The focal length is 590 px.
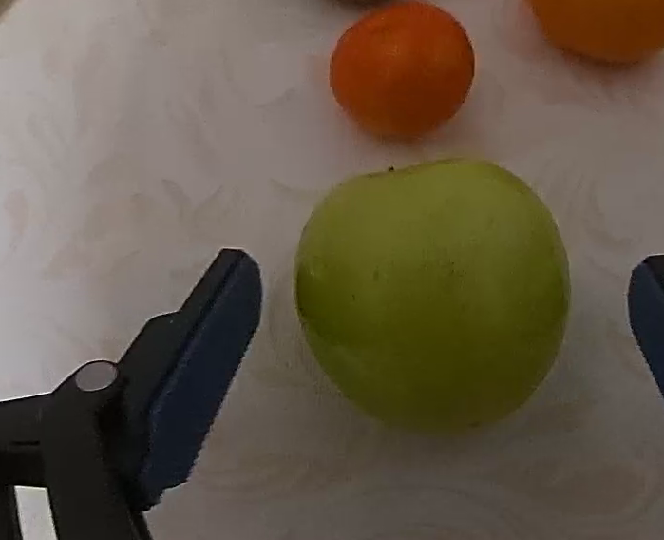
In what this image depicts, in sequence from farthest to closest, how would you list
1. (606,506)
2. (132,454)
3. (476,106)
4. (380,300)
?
(476,106) → (606,506) → (380,300) → (132,454)

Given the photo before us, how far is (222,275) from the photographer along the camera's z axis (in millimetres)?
106

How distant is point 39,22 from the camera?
189mm

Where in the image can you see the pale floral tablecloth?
(24, 190)

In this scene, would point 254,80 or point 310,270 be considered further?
point 254,80

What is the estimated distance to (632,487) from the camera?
119 millimetres

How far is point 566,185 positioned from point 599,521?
8.8 cm

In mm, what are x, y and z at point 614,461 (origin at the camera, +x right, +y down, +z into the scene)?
(61, 48, 121)

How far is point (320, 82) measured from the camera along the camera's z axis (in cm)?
16.6

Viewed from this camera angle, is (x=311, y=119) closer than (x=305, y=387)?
No

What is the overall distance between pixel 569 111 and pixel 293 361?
0.339 ft

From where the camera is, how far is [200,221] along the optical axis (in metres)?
0.154

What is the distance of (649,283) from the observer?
0.312 feet

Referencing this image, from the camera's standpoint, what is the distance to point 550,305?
100mm

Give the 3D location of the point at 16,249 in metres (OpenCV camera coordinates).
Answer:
(-0.093, 0.000, 0.156)

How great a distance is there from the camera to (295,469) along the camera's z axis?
130 mm

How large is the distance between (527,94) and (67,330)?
0.146 metres

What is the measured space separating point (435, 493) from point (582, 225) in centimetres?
7.7

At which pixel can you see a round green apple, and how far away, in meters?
(433,293), 0.095 meters
